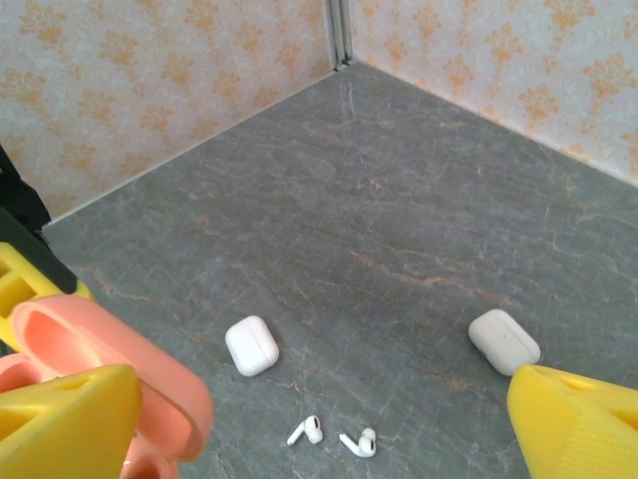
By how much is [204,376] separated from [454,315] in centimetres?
26.2

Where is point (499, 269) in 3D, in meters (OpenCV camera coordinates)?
(0.193, 0.037, 0.423)

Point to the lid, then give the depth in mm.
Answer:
(171, 381), 97 mm

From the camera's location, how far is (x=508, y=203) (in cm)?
48.2

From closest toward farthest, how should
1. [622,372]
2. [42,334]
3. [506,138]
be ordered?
[42,334] < [622,372] < [506,138]

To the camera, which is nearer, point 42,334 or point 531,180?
point 42,334

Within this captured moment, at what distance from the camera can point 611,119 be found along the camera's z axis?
1.565ft

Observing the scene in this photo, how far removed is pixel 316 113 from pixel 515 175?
34.0 centimetres

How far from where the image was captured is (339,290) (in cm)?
43.8

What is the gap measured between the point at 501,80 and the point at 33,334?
634 millimetres

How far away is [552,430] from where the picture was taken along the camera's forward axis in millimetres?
77

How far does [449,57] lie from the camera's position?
2.049 ft

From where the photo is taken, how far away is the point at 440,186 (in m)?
0.519

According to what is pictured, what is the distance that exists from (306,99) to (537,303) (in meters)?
0.515

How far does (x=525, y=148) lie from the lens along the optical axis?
1.779 feet

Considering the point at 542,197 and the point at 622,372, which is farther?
the point at 542,197

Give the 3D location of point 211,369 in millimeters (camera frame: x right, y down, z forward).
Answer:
(-114, 137, 399)

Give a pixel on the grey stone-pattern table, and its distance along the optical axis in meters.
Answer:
[399, 201], 0.513 meters

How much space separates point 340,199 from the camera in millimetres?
531
